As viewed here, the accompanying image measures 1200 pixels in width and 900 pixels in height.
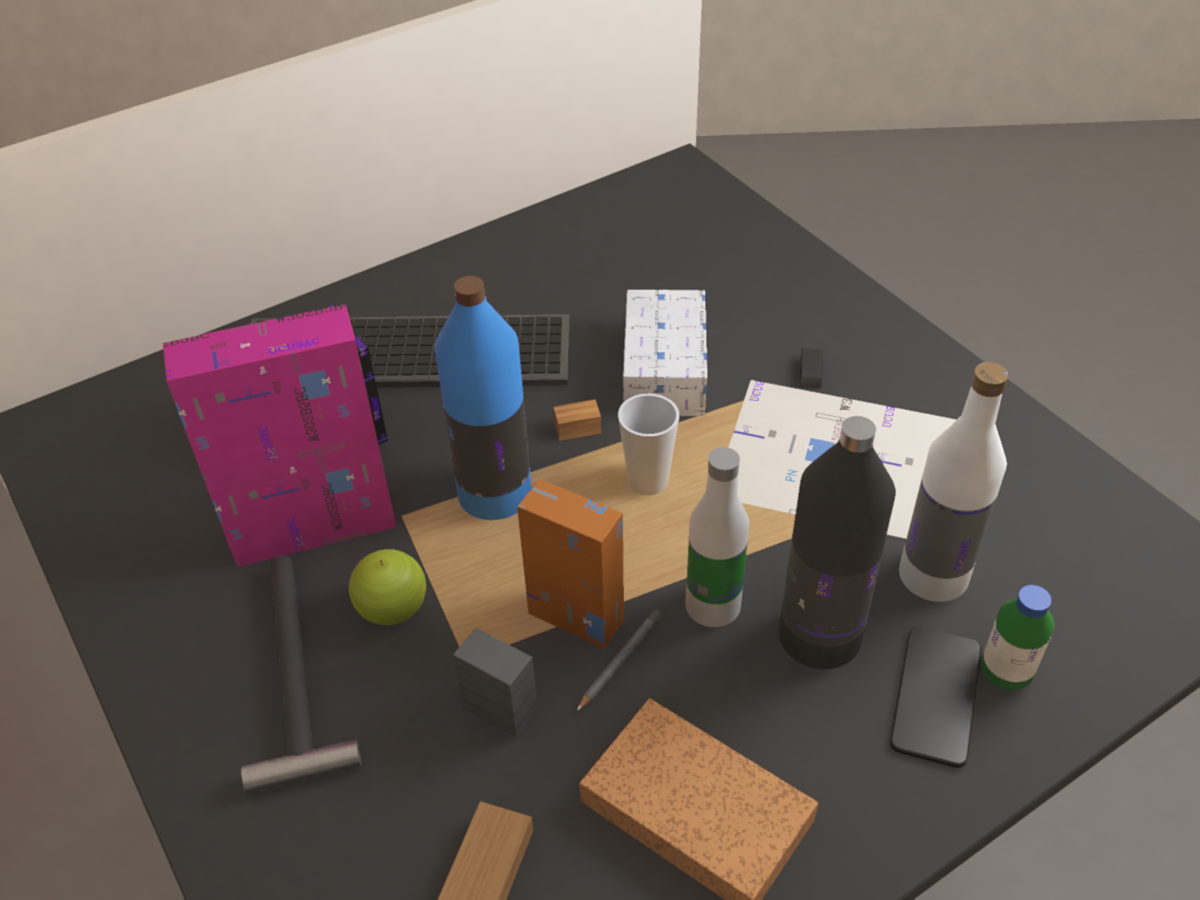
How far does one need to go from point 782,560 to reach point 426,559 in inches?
15.81

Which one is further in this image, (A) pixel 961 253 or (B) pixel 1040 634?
(A) pixel 961 253

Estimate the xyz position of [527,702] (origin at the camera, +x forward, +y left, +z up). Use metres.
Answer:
(1.194, 0.072, -0.250)

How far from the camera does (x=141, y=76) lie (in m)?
3.503

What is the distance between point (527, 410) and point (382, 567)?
346 mm

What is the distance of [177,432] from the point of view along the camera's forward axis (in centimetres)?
151.9

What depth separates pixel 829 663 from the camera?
1248mm

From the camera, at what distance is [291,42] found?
344.2cm

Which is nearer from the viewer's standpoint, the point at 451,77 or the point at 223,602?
the point at 223,602

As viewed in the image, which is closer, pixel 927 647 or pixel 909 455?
pixel 927 647

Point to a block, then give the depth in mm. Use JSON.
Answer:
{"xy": [577, 420], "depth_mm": 1477}

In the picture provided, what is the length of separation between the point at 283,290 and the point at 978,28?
8.384ft

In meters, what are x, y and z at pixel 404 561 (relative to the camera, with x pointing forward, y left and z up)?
(1.278, 0.207, -0.118)

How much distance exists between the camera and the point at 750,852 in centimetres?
108.0

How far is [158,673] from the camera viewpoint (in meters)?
1.269

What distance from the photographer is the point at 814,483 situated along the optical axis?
43.30 inches

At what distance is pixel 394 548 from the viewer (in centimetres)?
138.0

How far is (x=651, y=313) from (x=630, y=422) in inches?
8.40
